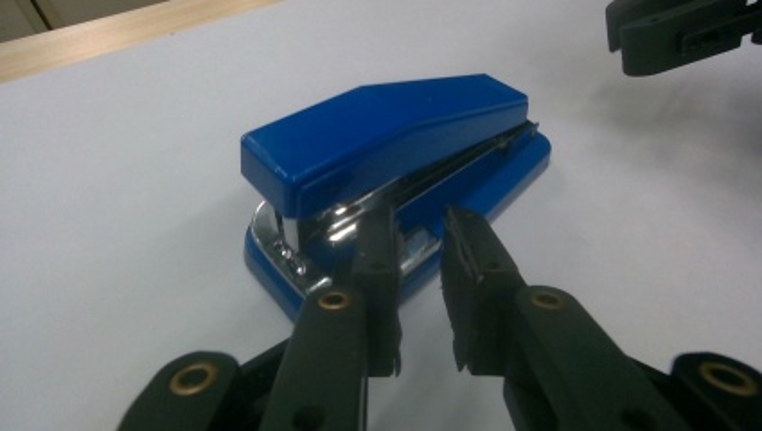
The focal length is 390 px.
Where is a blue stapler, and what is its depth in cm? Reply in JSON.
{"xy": [414, 148], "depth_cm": 11.3}
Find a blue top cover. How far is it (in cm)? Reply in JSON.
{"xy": [371, 135], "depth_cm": 10.2}
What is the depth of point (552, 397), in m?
0.055
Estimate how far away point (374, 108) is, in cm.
11.0
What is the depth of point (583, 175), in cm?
17.9
